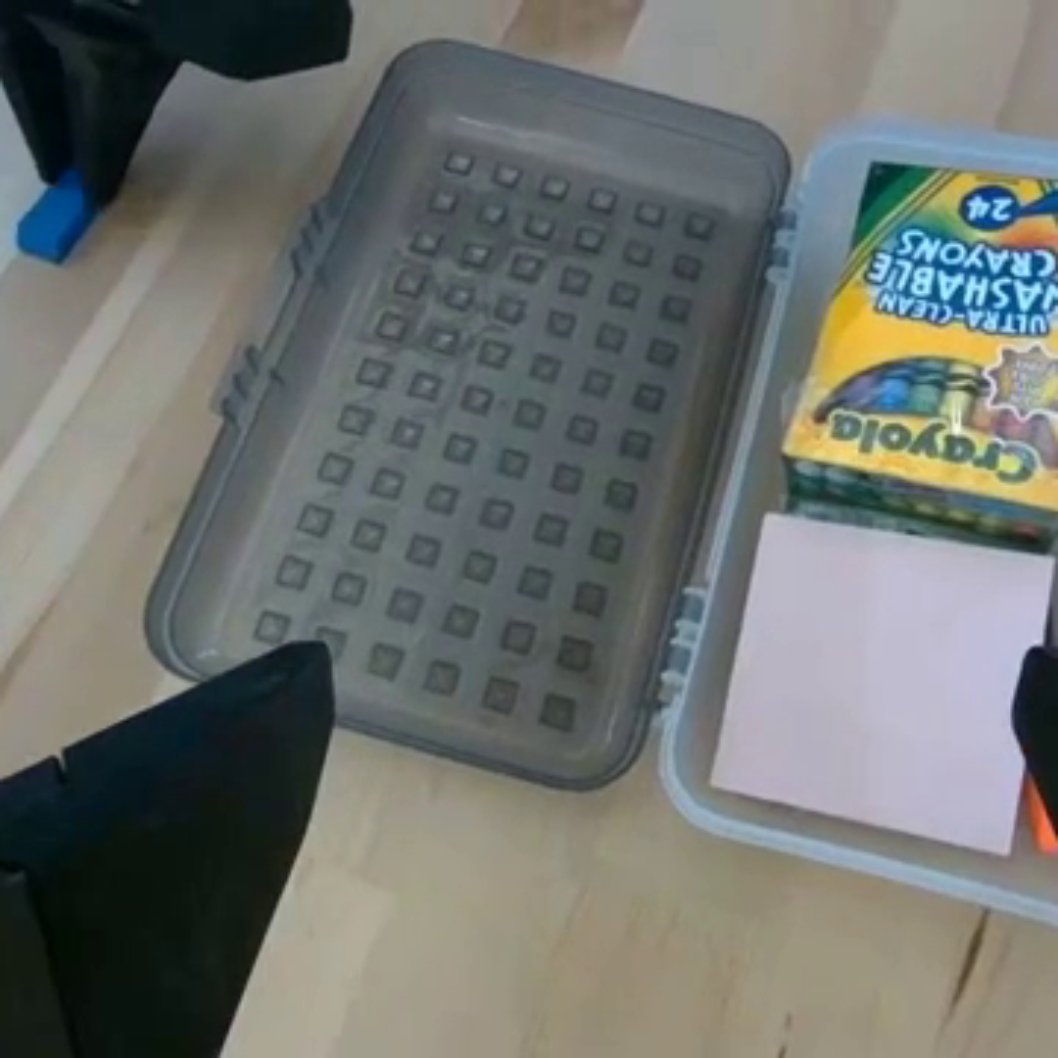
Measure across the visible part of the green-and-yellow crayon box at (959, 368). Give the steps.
Physical size ≈ 10.4 cm
Edges: (935, 534), (988, 173)
Apparent size = √((988 − 935)² + (534 − 173)²) = 365 px
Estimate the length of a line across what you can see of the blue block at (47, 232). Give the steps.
Physical size ≈ 3.0 cm
Edges: (30, 254), (80, 193)
Apparent size = √((80 − 30)² + (254 − 193)²) = 79 px
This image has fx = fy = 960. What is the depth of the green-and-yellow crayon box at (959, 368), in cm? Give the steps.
Distance from the camera = focal length × physical size / apparent size = 960 × 10.4 / 365 = 27.4 cm
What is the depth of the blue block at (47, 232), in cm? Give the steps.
Distance from the camera = focal length × physical size / apparent size = 960 × 3.0 / 79 = 36.5 cm
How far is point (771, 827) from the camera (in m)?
0.249
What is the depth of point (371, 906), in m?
0.260
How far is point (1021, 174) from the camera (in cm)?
27.1
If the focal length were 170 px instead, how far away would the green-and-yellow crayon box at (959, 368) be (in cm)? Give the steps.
Distance from the camera = focal length × physical size / apparent size = 170 × 10.4 / 365 = 4.8 cm
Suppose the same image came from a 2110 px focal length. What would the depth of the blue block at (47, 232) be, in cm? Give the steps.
Distance from the camera = focal length × physical size / apparent size = 2110 × 3.0 / 79 = 80.1 cm
